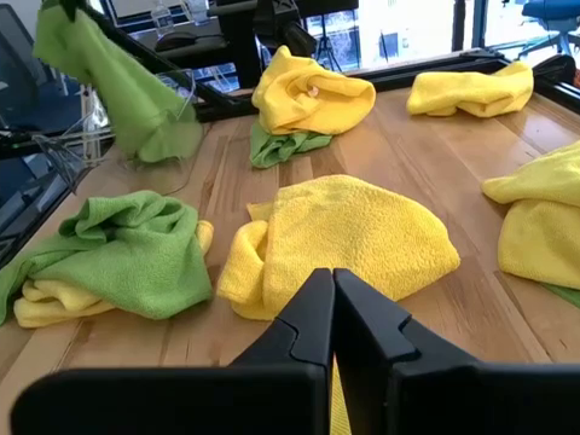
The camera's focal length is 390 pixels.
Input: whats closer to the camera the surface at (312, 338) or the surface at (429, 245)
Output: surface at (312, 338)
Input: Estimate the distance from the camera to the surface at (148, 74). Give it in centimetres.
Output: 56.7
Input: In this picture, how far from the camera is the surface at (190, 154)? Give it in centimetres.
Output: 61.8
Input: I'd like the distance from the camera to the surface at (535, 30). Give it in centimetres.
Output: 335.7
